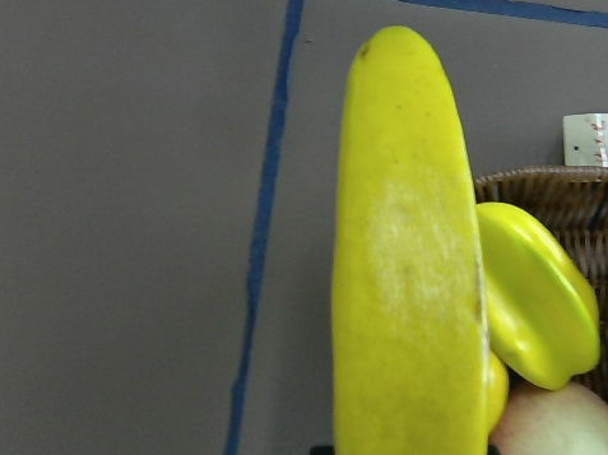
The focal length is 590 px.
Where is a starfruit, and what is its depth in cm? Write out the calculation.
Position in the image: (539, 292)
Edge pixels: (533, 217), (550, 389)
Size in pixels = √((550 - 533)² + (389 - 217)²) = 173 px
True size ≈ 8.7 cm
Depth = focal length × true size / size in pixels = 590 × 8.7 / 173 = 29.7 cm
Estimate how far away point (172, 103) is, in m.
0.375
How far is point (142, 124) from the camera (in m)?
0.375
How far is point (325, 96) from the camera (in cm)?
37.1
